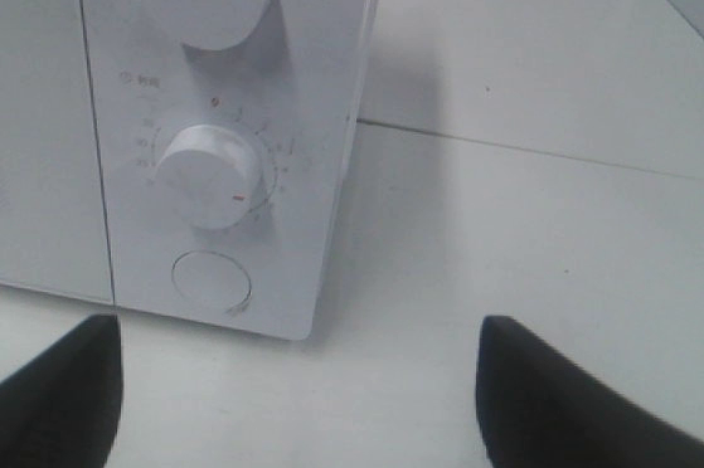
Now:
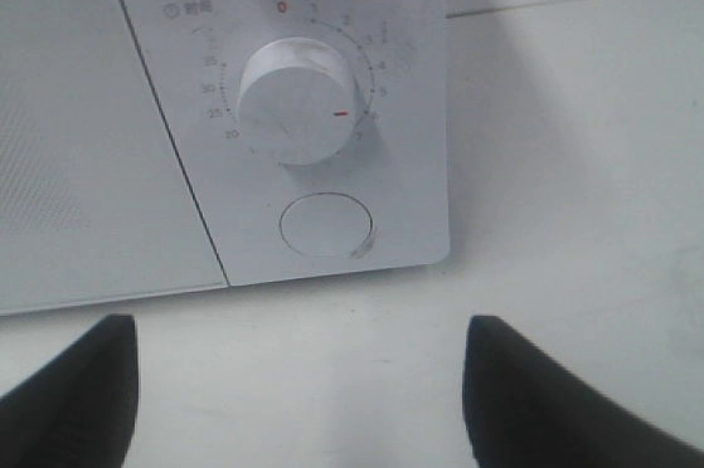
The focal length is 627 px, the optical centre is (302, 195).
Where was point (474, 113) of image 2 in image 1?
[385, 219]
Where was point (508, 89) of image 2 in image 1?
[421, 207]
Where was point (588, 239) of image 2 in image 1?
[431, 357]
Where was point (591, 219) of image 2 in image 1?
[440, 341]
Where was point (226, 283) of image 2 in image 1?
[112, 302]
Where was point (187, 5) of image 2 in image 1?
[139, 77]
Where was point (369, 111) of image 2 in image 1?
[269, 200]
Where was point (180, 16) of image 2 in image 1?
[133, 83]
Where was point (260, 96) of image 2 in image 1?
[176, 165]
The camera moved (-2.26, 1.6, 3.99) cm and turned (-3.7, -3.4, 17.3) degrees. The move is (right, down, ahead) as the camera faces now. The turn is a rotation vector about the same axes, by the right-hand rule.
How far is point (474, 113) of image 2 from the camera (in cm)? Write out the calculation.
Same point in image 1: (385, 219)
Lens distortion: small
Corrected for the turn = (385, 219) rotated by (3.7, 3.4, -17.3) degrees = (420, 147)
Shift in x = 420 - 474 = -54 px
Pixels from centre = 420 - 302 = 118 px
Depth = (focal length · move right - pixels from centre · move ahead) / shift = (627 · (-2.26) - 118 · 3.99) / (-54) = (-1417.02 - 470.82) / (-54) = -1887.84 / (-54) = 35.0 cm
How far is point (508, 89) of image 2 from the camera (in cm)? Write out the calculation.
Same point in image 1: (421, 207)
Lens distortion: small
Corrected for the turn = (421, 207) rotated by (3.7, 3.4, -17.3) degrees = (452, 125)
Shift in x = 452 - 508 = -56 px
Pixels from centre = 452 - 302 = 150 px
Depth = (focal length · move right - pixels from centre · move ahead) / shift = (627 · (-2.26) - 150 · 3.99) / (-56) = (-1417.02 - 598.5) / (-56) = -2015.52 / (-56) = 36.0 cm
